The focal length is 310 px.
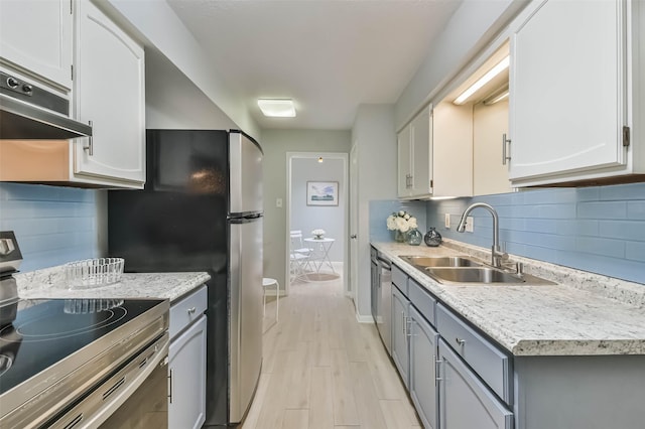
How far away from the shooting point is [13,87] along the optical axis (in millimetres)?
872

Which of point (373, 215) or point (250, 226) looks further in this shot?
point (373, 215)

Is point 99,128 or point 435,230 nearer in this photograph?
point 99,128

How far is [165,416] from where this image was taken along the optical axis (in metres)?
1.20

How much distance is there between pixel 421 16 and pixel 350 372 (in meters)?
2.53

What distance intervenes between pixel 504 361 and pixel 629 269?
27.5 inches

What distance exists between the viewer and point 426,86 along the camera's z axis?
2.37 metres

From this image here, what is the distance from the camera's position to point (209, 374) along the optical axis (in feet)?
5.57

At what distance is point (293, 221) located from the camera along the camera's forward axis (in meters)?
7.21

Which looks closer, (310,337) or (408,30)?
(408,30)

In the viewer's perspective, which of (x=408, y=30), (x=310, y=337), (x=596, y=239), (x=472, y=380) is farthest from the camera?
(x=310, y=337)

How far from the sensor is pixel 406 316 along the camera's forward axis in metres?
1.95

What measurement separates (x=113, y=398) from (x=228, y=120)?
257 cm

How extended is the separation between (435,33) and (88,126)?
2078 millimetres

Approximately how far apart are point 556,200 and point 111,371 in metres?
1.94

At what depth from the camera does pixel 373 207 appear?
3457mm

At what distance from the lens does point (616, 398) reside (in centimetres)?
85

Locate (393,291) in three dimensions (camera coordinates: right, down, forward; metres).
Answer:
(0.53, 0.58, 2.32)

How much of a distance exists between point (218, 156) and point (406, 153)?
2.00 m

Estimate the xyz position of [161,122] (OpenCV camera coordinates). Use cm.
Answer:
(-129, -74, 249)

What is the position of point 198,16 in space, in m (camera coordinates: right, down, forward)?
(-0.77, -1.22, 1.91)

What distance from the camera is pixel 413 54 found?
237cm

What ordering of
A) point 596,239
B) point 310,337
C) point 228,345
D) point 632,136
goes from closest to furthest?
point 632,136 → point 596,239 → point 228,345 → point 310,337
